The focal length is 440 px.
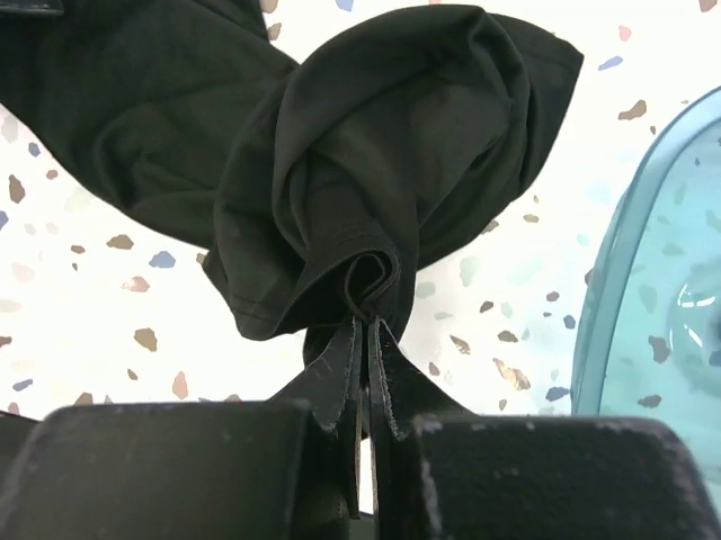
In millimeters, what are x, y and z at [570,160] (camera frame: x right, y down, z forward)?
(129, -75, 283)

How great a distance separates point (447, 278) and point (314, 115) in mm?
135

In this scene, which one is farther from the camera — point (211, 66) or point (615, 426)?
point (211, 66)

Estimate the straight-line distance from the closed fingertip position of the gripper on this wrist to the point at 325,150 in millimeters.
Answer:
110

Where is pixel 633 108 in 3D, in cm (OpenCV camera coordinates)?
(16.8, -10.7, 27.8)

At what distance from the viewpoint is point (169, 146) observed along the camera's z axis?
289mm

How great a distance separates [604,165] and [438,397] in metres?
0.259

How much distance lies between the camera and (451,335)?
29.6 centimetres

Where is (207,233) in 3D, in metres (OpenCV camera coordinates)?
(-0.107, -0.029, 0.292)

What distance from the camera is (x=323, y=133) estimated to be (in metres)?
0.222

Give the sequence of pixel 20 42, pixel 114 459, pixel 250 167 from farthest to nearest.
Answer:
pixel 20 42 > pixel 250 167 > pixel 114 459

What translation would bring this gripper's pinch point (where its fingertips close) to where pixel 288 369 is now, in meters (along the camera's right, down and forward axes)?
(-0.054, 0.046, 0.155)

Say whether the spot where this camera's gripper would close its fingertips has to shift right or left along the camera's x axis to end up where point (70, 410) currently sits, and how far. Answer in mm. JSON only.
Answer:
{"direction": "left", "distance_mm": 22}

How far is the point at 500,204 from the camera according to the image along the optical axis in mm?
279

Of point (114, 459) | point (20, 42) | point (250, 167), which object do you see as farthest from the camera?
point (20, 42)

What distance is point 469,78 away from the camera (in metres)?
0.252

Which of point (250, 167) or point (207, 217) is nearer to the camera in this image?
point (250, 167)

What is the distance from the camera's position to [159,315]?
1.003 ft

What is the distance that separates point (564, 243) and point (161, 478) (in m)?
0.295

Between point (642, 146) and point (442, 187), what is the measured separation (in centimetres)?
14.1

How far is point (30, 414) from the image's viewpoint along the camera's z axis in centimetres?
31.7

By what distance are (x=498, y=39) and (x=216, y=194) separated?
184mm

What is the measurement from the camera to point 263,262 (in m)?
0.248

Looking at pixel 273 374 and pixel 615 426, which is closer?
pixel 615 426

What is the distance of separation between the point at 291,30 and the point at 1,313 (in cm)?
28.2

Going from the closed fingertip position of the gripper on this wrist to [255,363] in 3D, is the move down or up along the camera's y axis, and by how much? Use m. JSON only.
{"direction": "down", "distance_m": 0.042}

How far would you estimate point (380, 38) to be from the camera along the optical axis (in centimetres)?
23.2
